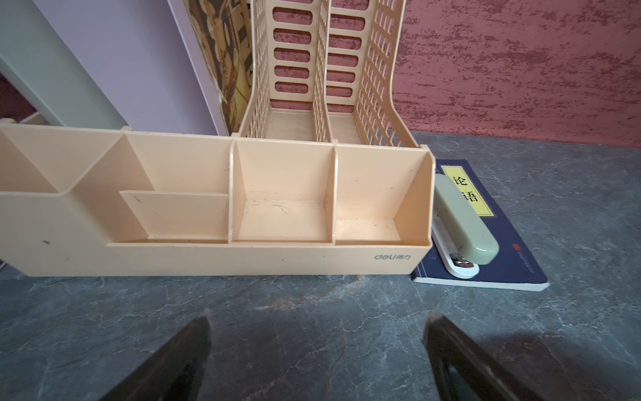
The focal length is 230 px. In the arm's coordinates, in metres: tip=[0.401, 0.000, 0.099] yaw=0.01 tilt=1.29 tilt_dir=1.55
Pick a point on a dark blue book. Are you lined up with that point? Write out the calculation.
Dark blue book: pixel (512, 272)
Where the gripper would land if lowered vertically: (304, 378)
Offset right in the image ~ 0.201 m
Offset up in the image ~ 0.080 m
Image right, in the arm's axes = (cos(yaw), sin(yaw)) = (cos(0.01), sin(0.01)) = (1.000, 0.010)
Image up, in the arm's axes = (-sin(yaw), cos(yaw)) = (-0.010, 1.000)
Move = offset right * image right + offset up * image up = 0.201 * (1.000, 0.010) + 0.080 * (-0.010, 1.000) = (0.200, 0.082) m
Target = tip + move = (0.401, 0.000) + (0.200, 0.082) = (0.601, 0.082) m
Distance to move = sqrt(0.200**2 + 0.082**2) = 0.216 m
Lined up (within 0.02 m)? 0.216 >= 0.02, so no
